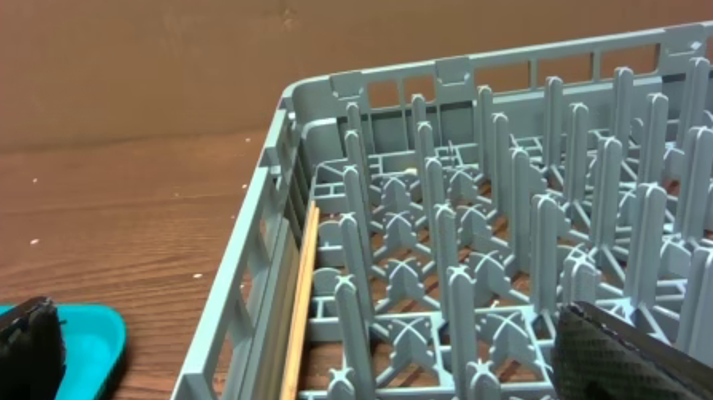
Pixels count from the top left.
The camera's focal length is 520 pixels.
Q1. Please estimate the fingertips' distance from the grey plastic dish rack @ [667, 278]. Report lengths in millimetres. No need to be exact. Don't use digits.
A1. Three hundred thirteen millimetres.

